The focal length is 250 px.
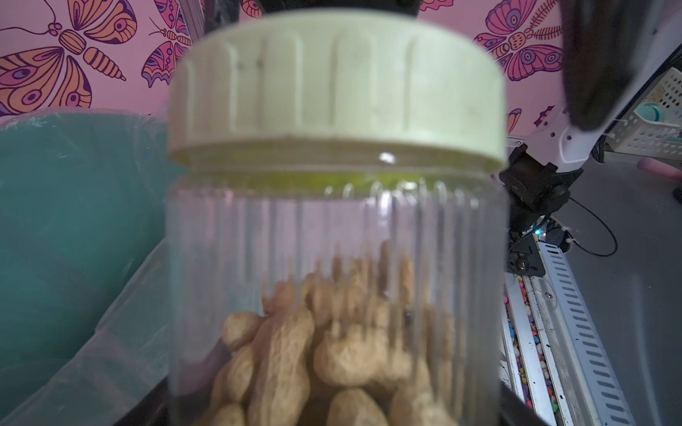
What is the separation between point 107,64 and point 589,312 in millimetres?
914

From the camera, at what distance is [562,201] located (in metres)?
0.38

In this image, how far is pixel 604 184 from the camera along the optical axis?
0.57 meters

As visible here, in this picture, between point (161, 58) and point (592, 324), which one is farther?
point (161, 58)

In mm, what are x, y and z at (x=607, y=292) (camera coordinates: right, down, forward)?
(418, 116, 417)

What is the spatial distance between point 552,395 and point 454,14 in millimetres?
632

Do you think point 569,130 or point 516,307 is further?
point 516,307

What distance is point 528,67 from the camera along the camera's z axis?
60.2 centimetres

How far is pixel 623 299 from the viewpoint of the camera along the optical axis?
410 mm

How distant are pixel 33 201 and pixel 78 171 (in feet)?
0.13

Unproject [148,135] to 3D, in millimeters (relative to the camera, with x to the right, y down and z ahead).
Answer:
(-176, -66, 224)

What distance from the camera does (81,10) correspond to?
413 millimetres

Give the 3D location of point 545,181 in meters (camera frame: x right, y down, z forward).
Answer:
(0.289, -0.042, 0.368)

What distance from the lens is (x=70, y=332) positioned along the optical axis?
0.26 meters

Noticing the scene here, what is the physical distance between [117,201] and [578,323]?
0.62 metres

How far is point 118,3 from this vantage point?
464 millimetres

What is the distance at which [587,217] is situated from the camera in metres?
0.52

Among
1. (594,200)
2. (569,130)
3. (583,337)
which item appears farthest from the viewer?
(594,200)

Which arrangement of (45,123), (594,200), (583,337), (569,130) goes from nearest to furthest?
1. (45,123)
2. (569,130)
3. (583,337)
4. (594,200)

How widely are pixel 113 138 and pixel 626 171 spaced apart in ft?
3.11

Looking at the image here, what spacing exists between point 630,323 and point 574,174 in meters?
0.23

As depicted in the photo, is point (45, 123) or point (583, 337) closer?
point (45, 123)

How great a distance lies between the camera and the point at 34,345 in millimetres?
226
